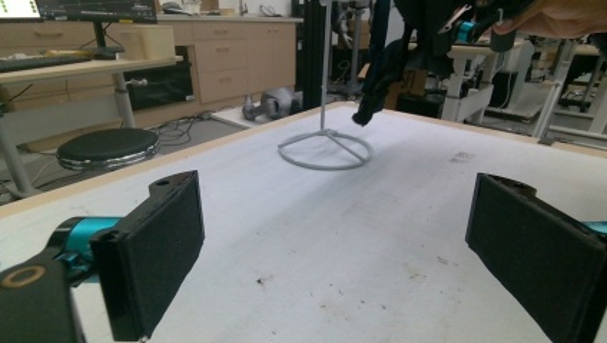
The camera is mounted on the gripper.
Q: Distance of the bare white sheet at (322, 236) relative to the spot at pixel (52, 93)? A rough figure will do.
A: about 2234 millimeters
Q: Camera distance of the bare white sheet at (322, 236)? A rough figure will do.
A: about 279 millimeters
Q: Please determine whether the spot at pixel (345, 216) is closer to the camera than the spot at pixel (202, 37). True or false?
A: true
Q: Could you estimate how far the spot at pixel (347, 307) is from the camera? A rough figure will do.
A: about 209 millimeters
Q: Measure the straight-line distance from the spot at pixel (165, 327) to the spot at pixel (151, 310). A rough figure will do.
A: about 154 millimeters
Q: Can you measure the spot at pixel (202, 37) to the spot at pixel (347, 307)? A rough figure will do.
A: about 2865 millimeters
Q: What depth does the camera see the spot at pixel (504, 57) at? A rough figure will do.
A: about 2881 millimeters
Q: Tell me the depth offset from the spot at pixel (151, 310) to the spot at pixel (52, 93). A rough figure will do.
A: about 1769 millimeters
